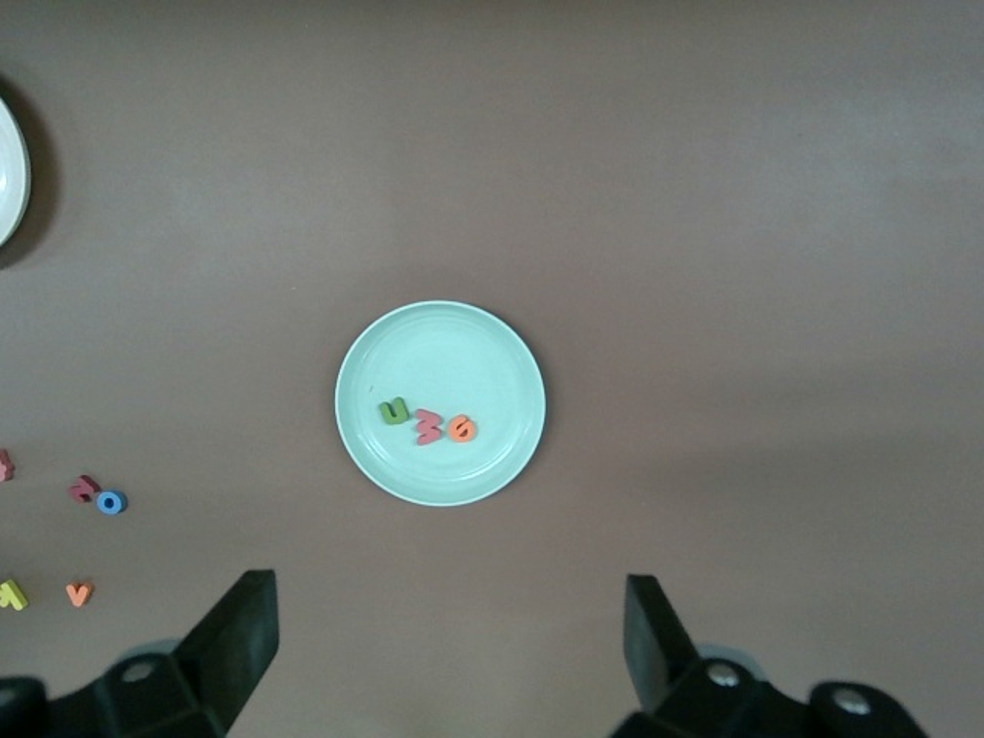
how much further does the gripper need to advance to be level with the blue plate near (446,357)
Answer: 41.5 cm
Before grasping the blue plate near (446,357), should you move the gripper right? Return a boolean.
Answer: false
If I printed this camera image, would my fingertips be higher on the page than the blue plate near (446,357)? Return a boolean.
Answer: false
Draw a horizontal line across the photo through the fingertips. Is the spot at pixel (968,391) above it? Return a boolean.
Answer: true
